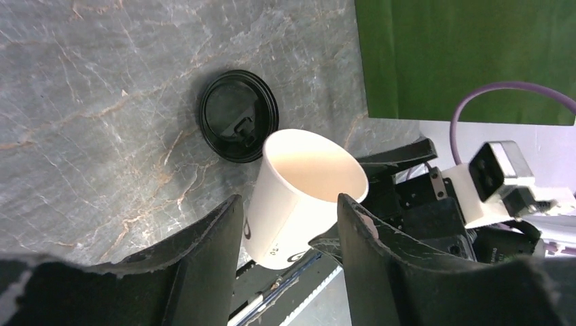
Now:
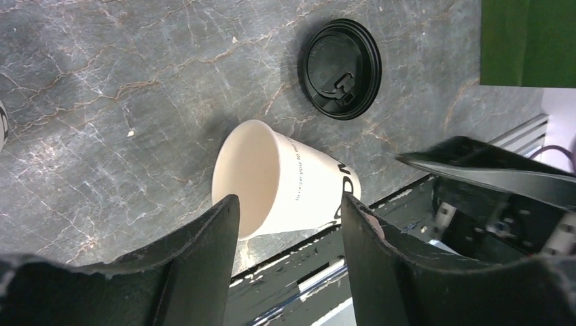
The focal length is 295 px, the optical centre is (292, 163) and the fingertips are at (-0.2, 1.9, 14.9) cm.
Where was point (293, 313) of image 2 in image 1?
out of view
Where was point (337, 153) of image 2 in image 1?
[245, 192]
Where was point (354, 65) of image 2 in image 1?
[252, 109]
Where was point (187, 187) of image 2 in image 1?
[76, 251]
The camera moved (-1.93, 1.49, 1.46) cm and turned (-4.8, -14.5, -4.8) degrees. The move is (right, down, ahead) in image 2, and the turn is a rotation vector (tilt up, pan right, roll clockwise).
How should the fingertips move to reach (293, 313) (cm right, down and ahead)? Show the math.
Match in image 1: out of view, so can't triangulate
Depth ≈ 34.3 cm
Right of the camera ≈ 0.1 cm
Down from the camera ≈ 17.6 cm
Offset = (right, down, depth) - fingertips = (0.1, 17.6, 34.3) - (-0.2, 1.9, 14.9) = (0.3, 15.7, 19.4) cm
Between the fingers? no
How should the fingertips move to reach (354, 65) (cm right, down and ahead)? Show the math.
Match in image 1: (252, 109)
Lens distortion: small
With the camera's turn undone = (252, 109) rotated by (4.8, 14.5, 4.8) degrees = (333, 83)
Disparity in x = 333 - 354 = -21 px
Pixels from centre = 333 - 292 = 41 px
Depth = (focal length · move right - pixels from centre · move ahead) / disparity = (295 · (-1.93) - 41 · 1.46) / (-21) = (-569.35 - 59.86) / (-21) = -629.21 / (-21) = 30.0 cm
Right of the camera = (x - centre x) · depth / focal length = (354 - 292) · 30.0 / 295 = 6.3 cm
Down from the camera = (y - centre y) · depth / focal length = (65 - 163) · 30.0 / 295 = -10.0 cm
Offset = (right, down, depth) - fingertips = (6.3, -10.0, 30.0) - (-0.2, 1.9, 14.9) = (6.5, -11.9, 15.1) cm
Between the fingers? no
